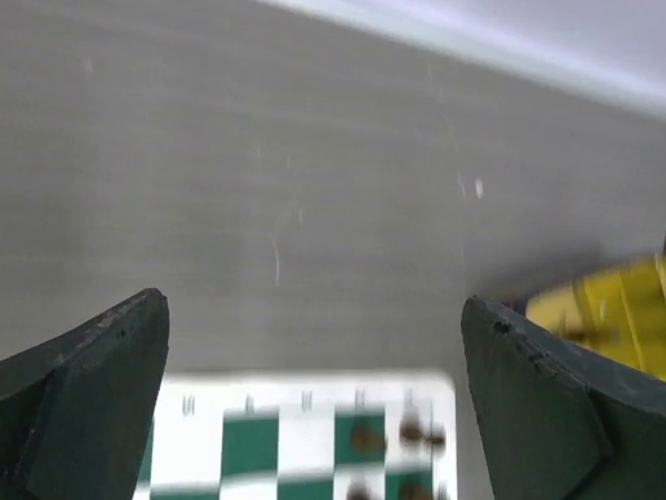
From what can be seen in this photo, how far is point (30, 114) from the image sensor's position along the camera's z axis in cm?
29.3

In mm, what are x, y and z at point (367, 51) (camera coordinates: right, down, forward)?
(25, -143, 399)

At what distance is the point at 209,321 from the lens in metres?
0.32

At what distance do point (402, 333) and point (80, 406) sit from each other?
302mm

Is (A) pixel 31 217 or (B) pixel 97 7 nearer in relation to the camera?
(A) pixel 31 217

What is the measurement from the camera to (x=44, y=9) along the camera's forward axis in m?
0.30

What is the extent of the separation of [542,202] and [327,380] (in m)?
0.24

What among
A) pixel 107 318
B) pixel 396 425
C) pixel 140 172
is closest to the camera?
pixel 107 318

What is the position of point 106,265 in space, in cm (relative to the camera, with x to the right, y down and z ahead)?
(-12.4, 0.8, 30.2)

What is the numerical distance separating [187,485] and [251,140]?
0.670 feet

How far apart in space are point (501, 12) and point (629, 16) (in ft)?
0.33

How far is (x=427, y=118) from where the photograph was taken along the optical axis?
1.368ft

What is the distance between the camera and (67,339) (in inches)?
4.17

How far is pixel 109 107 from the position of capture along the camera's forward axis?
31.3 centimetres

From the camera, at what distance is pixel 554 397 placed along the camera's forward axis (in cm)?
9.1

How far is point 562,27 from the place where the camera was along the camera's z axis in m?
0.44

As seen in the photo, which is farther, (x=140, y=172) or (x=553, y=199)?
(x=553, y=199)

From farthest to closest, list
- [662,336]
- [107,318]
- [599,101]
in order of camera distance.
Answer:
[599,101] → [662,336] → [107,318]

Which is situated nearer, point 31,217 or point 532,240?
point 31,217

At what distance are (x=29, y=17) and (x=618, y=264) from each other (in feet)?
1.58

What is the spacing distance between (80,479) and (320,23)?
35.1 cm

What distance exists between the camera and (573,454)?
0.08 metres

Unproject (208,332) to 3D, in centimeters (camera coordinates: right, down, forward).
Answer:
(-7.2, 4.8, 32.2)
